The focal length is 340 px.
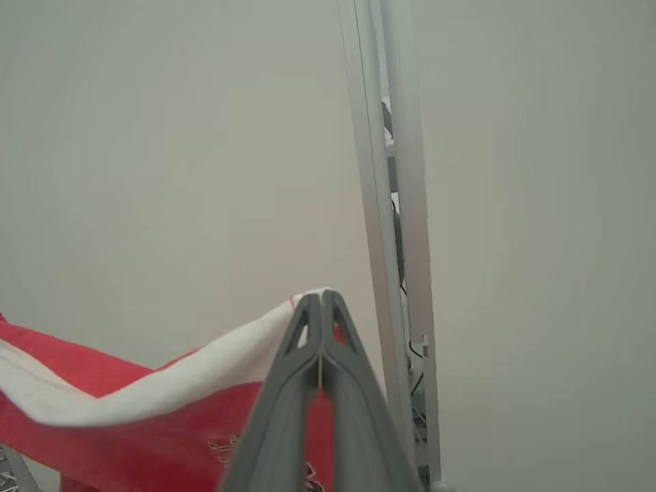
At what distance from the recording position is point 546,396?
425mm

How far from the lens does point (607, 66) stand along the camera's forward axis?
347 millimetres

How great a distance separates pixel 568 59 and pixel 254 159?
1.133ft

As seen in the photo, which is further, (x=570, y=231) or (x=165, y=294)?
(x=165, y=294)

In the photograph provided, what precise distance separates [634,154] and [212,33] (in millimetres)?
459

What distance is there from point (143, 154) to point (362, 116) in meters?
0.277

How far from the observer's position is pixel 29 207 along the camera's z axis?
485mm

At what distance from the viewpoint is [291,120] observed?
0.382m

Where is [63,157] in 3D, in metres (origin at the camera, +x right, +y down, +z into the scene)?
(-0.359, -0.121, 0.451)

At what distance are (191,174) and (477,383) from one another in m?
0.467

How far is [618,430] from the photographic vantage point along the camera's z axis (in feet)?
1.316

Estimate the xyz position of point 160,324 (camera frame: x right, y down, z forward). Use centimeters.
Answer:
(-25.3, 11.8, 49.1)

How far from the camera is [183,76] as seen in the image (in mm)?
393

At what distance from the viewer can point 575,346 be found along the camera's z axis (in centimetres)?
40.3

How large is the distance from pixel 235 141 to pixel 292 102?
0.264 ft

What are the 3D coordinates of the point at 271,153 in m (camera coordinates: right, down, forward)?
(-0.065, -0.106, 0.395)

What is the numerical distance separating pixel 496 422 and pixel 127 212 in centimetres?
58.6

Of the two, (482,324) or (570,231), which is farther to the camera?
(482,324)

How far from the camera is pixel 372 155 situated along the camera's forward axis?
38.0 centimetres

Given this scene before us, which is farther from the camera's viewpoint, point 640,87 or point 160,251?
point 160,251

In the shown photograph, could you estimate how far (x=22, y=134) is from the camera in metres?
0.453
